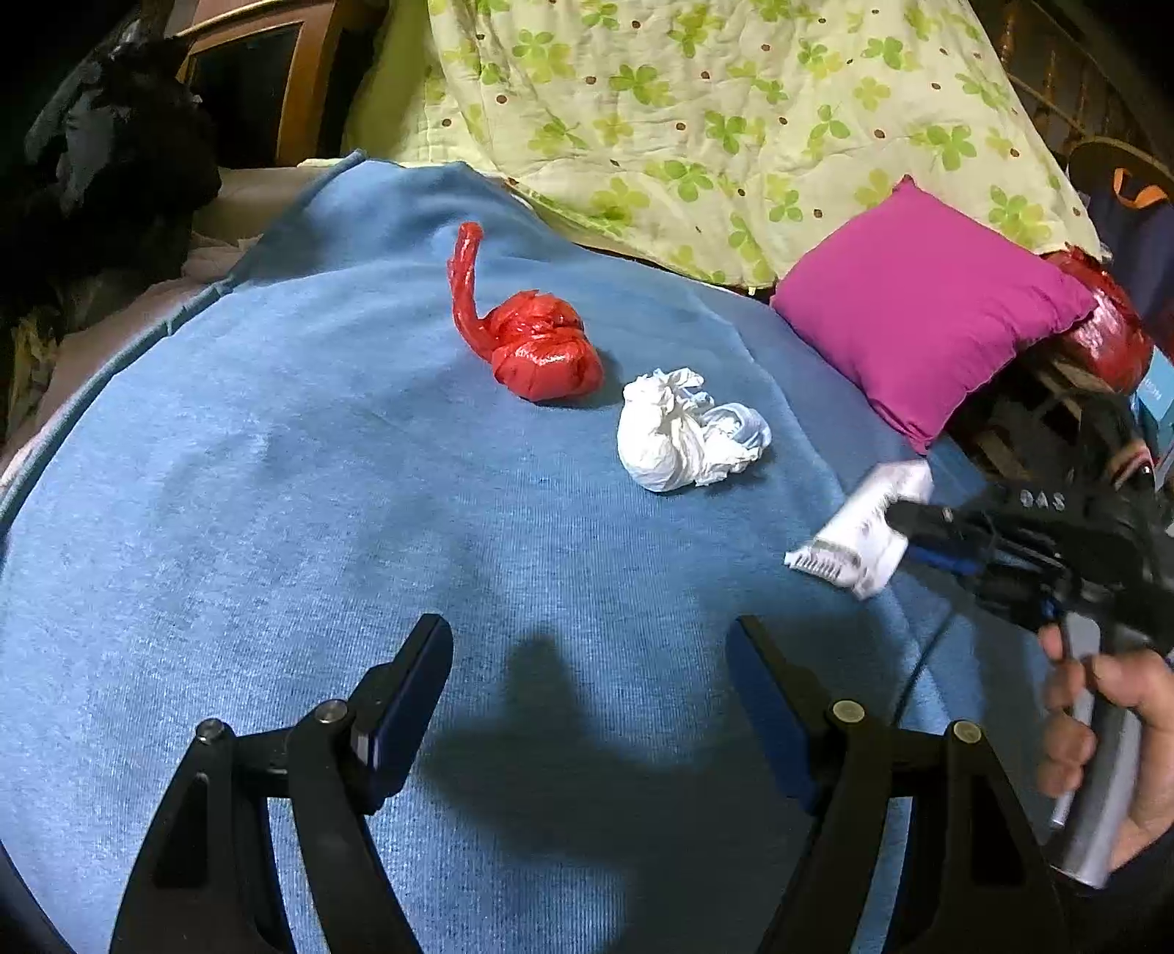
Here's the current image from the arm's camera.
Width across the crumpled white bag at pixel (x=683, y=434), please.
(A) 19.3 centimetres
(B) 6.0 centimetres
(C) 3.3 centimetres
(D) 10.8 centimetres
B
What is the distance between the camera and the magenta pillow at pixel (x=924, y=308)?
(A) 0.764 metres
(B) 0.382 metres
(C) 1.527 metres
B
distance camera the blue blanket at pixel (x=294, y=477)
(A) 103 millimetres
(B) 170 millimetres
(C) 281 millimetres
B
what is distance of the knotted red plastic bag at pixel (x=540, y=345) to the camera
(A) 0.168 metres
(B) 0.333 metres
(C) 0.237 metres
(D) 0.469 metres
C
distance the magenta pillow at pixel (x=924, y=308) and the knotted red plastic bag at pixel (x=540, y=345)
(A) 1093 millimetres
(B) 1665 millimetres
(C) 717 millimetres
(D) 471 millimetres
D
